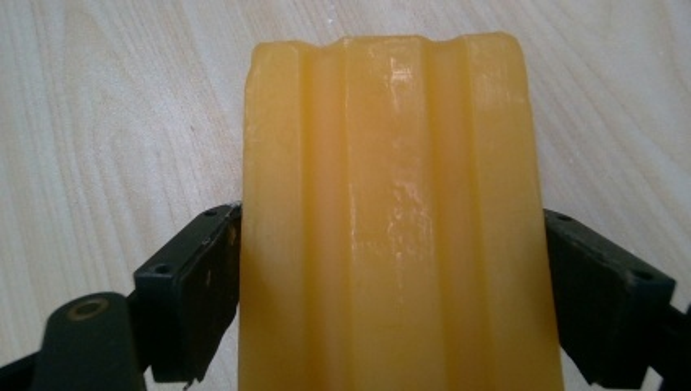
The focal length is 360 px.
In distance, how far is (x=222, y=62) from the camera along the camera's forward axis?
0.123 m

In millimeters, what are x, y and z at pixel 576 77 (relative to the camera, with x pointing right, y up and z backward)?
(78, 40, -118)

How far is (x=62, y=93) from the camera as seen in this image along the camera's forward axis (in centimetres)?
12.3

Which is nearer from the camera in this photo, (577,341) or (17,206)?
(577,341)

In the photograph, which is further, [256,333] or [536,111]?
[536,111]

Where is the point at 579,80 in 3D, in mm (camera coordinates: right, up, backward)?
(79, 38, -118)

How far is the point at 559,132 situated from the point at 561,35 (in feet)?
0.115

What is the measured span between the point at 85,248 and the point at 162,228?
2.6cm

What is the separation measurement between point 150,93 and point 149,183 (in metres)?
0.032

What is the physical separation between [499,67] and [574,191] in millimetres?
54

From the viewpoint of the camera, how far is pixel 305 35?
124mm

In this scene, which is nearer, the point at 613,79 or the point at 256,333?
the point at 256,333

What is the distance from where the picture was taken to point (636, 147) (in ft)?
0.373

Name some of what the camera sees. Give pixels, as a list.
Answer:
- orange block (395, 220)

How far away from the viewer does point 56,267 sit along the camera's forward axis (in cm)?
11.4

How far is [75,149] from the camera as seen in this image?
12.0 cm

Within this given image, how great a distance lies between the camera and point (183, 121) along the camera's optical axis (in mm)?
120

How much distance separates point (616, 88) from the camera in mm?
117
